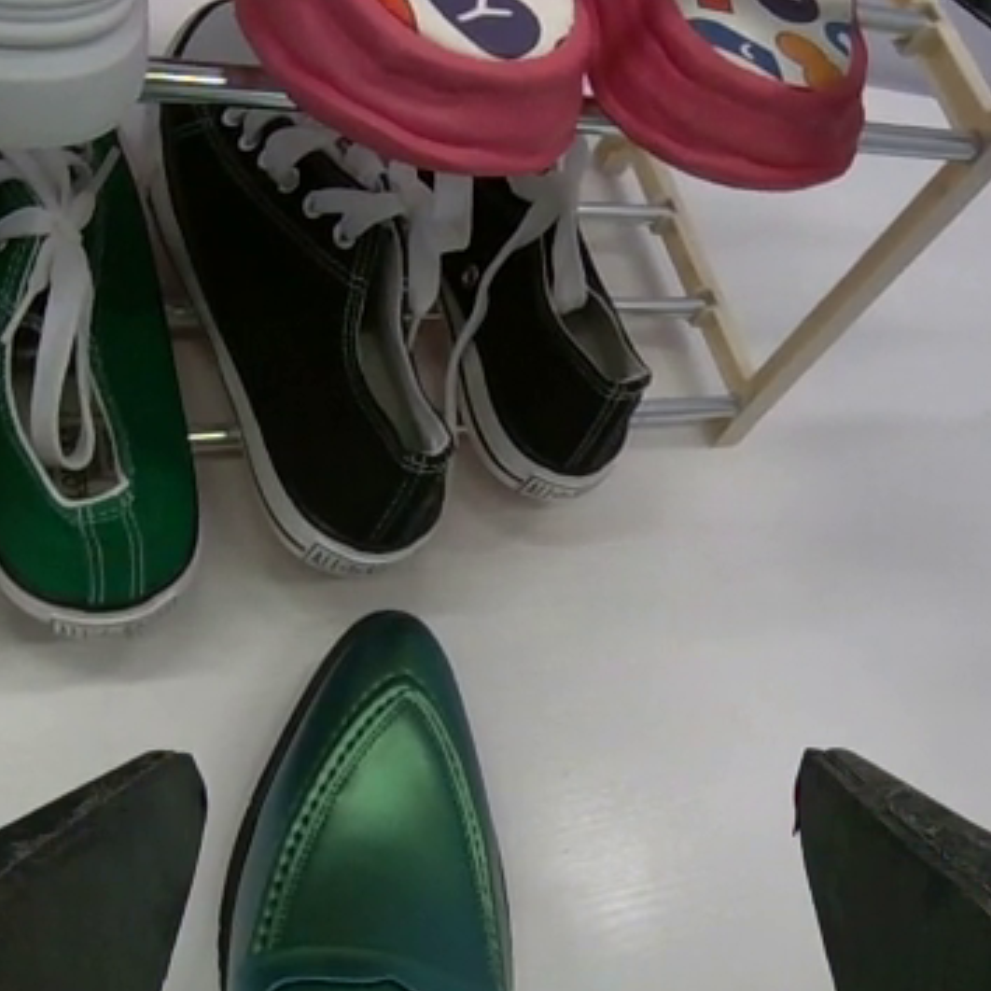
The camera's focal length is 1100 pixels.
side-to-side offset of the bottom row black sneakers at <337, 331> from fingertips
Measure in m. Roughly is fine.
0.06 m left.
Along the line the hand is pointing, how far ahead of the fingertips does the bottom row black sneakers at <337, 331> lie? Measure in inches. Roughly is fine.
Approx. 9 in.
